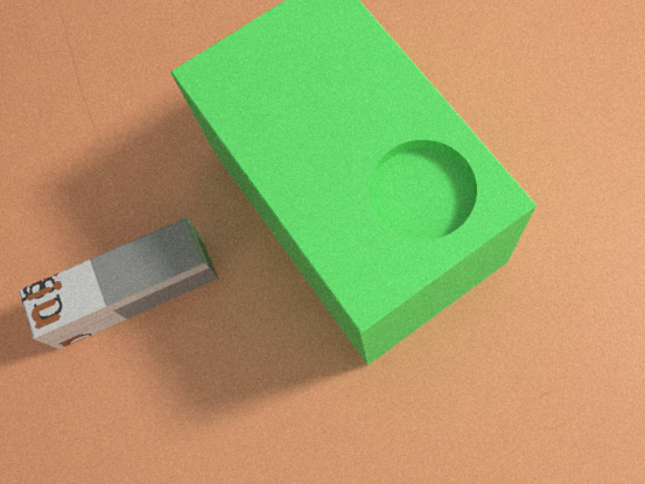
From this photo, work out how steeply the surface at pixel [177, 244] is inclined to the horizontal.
0°.
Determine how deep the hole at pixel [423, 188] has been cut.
6 millimetres.
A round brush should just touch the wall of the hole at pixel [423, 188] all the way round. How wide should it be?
32 millimetres.
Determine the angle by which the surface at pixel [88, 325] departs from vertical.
0°.
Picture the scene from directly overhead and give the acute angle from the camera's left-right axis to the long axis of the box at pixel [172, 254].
24°.
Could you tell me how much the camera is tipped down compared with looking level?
72°.
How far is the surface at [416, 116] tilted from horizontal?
0°.
